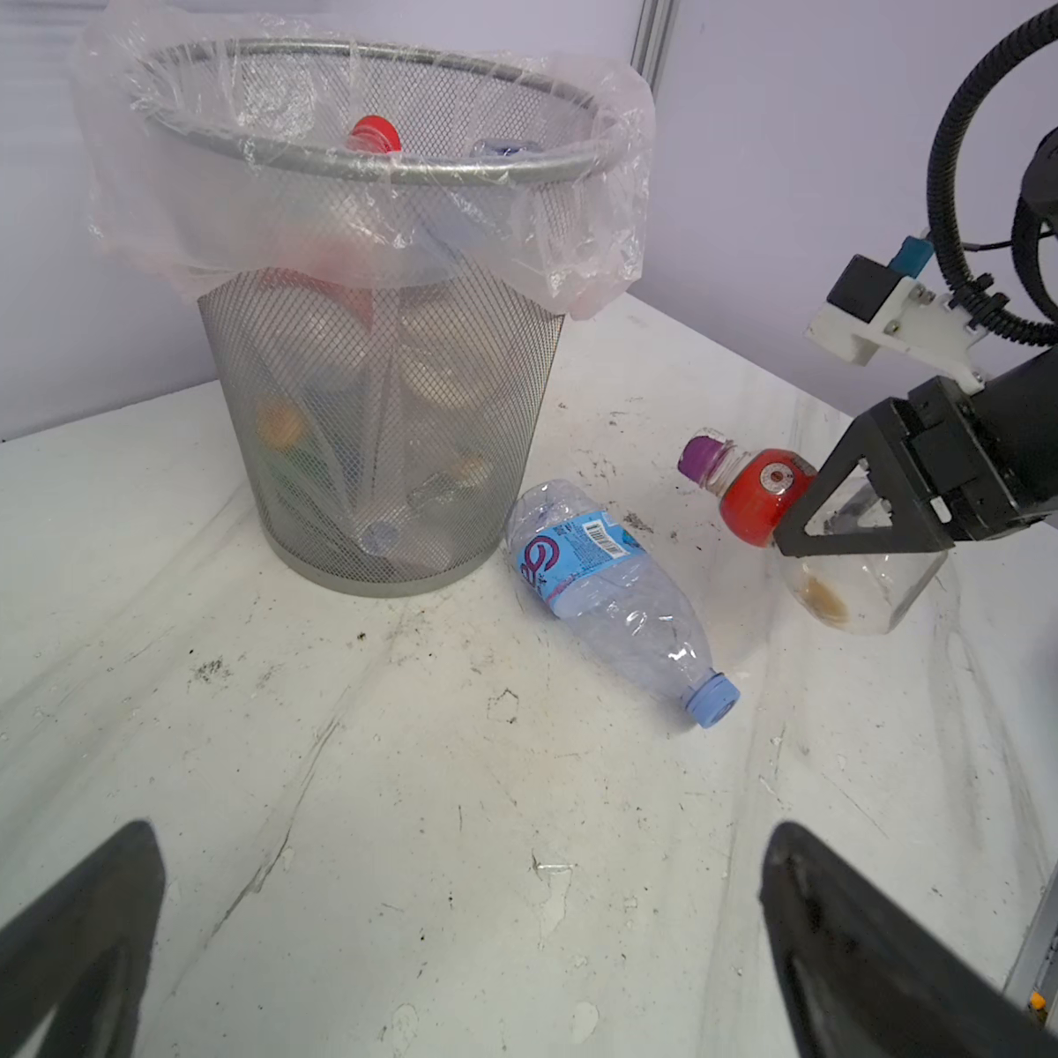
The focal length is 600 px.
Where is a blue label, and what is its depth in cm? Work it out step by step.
Pixel: (579, 558)
Edge pixels: (525, 580), (619, 525)
Size in the image = sqrt((619 - 525)^2 + (580 - 525)^2) = 109 px
Actual size ≈ 7.9 cm
Distance from the camera = focal length * actual size / size in the image = 600 * 7.9 / 109 = 43.5 cm
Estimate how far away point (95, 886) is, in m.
0.078
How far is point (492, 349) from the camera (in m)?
0.319
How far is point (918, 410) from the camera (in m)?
0.266
